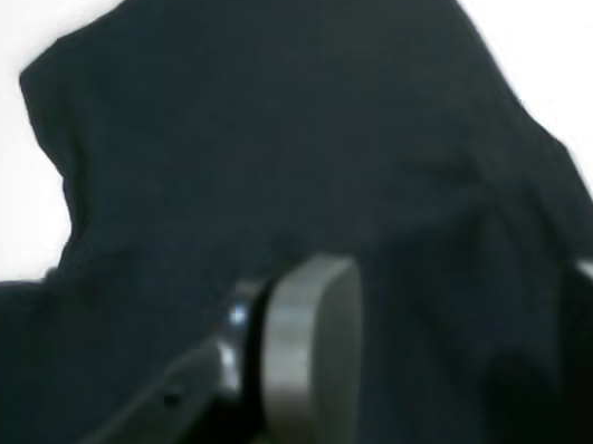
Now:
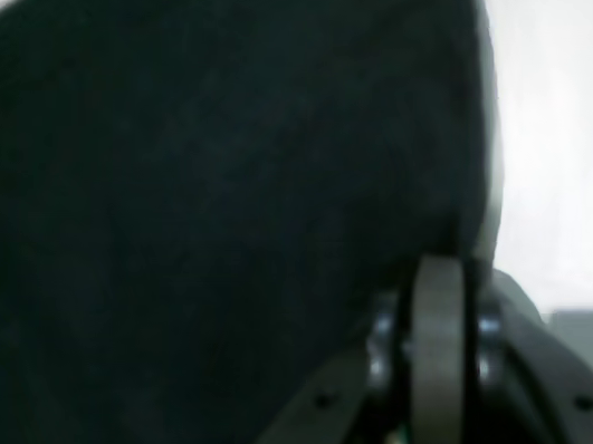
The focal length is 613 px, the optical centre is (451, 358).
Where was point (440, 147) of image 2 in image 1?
[399, 5]
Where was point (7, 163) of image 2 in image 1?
[156, 90]
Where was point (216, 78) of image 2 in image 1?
[267, 4]
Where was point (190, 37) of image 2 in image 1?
out of view
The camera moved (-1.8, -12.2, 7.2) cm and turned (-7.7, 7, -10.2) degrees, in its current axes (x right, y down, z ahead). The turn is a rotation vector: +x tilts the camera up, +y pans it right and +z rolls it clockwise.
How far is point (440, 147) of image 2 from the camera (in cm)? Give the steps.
In image 1: (399, 5)
Lens distortion: small
Without the rotation = (399, 5) rotated by (7.7, -7, 10.2) degrees = (393, -131)
Disparity in y = -131 − 147 = -278 px
Pixels from centre = -131 − 358 = -489 px
Depth = (focal length × move down − pixels from centre × move ahead) / disparity = (613 × (-12.2) − (-489) × 7.2) / (-278) = (-7478.6 − (-3520.8)) / (-278) = -3957.8 / (-278) = 14.2 cm
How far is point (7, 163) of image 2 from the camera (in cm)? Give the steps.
In image 1: (156, 90)
Lens distortion: small
Without the rotation = (156, 90) rotated by (7.7, -7, 10.2) degrees = (98, -103)
Disparity in y = -103 − 163 = -266 px
Pixels from centre = -103 − 358 = -461 px
Depth = (focal length × move down − pixels from centre × move ahead) / disparity = (613 × (-12.2) − (-461) × 7.2) / (-266) = (-7478.6 − (-3319.2)) / (-266) = -4159.4 / (-266) = 15.6 cm
